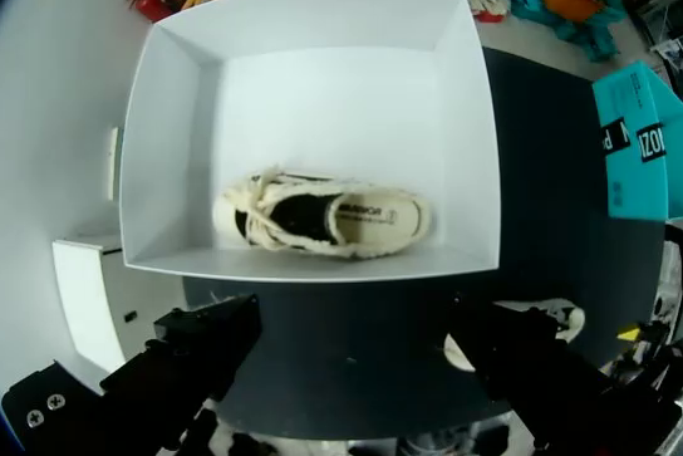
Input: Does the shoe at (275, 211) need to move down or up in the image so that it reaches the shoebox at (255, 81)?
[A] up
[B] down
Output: [A]
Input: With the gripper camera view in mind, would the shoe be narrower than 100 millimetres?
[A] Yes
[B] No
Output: [A]
